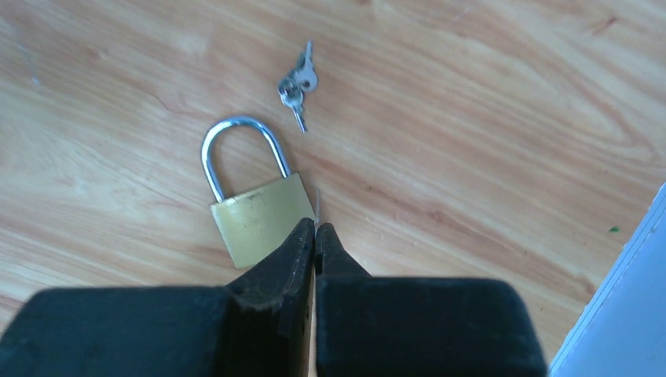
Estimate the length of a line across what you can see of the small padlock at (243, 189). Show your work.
True span ≈ 5.4 cm
Edges: (217, 201), (289, 169)
Span in the image = √((289 − 217)² + (201 − 169)²) = 79 px
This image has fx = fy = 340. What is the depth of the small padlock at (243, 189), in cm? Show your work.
Distance from the camera = focal length × true span / span in the image = 340 × 5.4 / 79 = 23.2 cm
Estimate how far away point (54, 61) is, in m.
0.222
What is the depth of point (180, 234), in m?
0.246
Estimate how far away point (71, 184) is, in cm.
23.7
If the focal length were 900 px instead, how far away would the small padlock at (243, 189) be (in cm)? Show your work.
Distance from the camera = focal length × true span / span in the image = 900 × 5.4 / 79 = 61.5 cm
